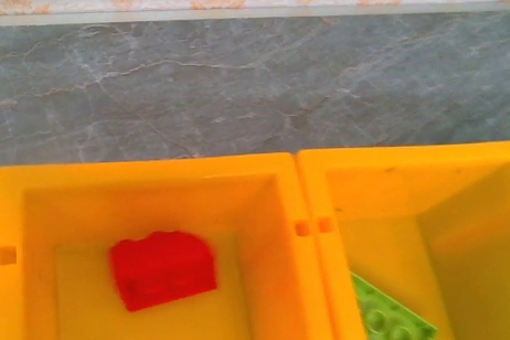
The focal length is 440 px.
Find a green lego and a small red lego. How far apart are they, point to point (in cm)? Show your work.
Green lego: at (400, 337), depth ≈ 23.3 cm
Small red lego: at (165, 267), depth ≈ 21.3 cm
Offset across the image ≈ 13.1 cm
Depth offset = 23.3 - 21.3 = 2.0 cm
Straight-line distance = sqrt(offset across the image^2 + depth offset^2) = sqrt(13.1^2 + 2.0^2) = 13.3 cm
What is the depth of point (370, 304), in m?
0.236
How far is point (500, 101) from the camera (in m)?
0.324
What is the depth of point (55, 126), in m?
0.257
